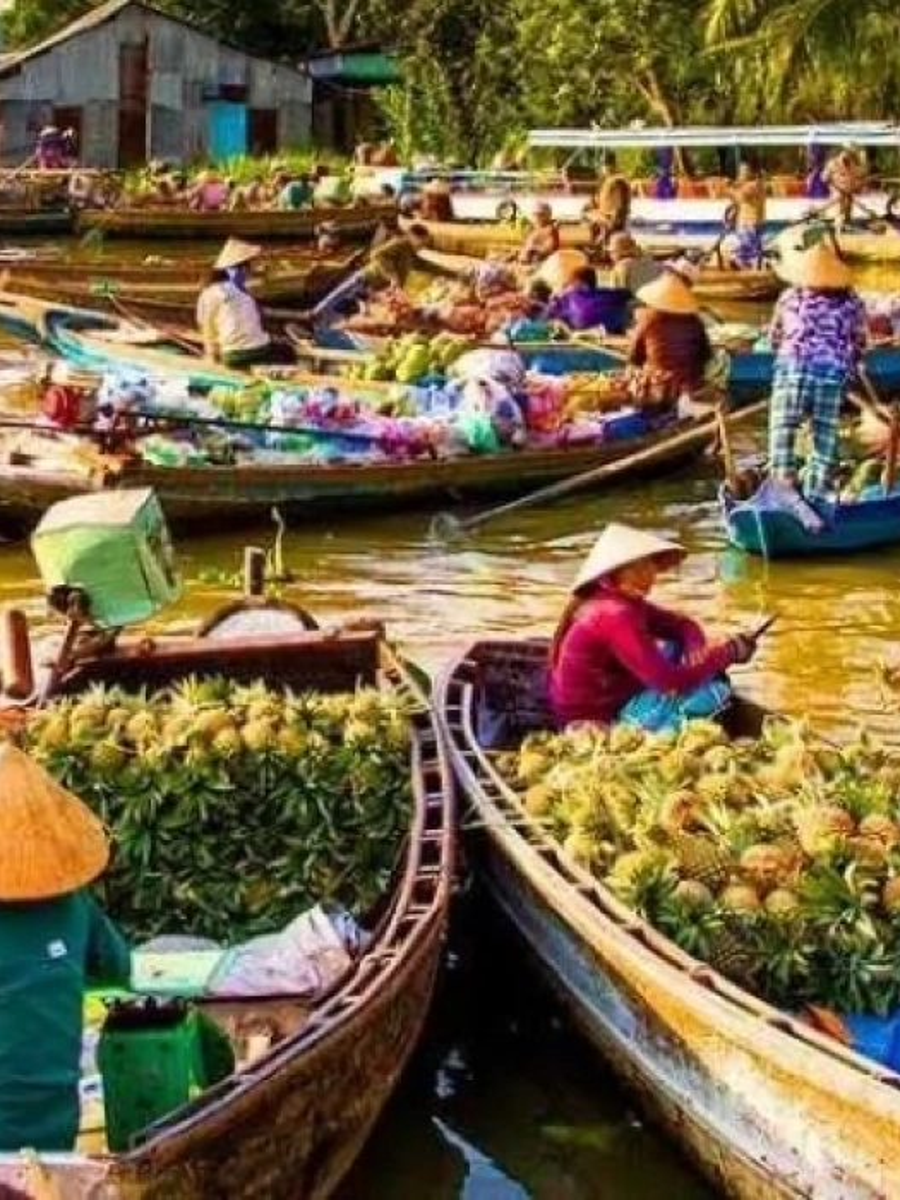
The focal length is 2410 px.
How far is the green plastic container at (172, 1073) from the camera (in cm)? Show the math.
Endpoints: (126, 999), (126, 1149)
True span ≈ 31.4 cm
Span in the image = 1149 − 999 = 150 px
Distance from the camera = focal length × true span / span in the image = 2410 × 31.4 / 150 = 504.5 cm
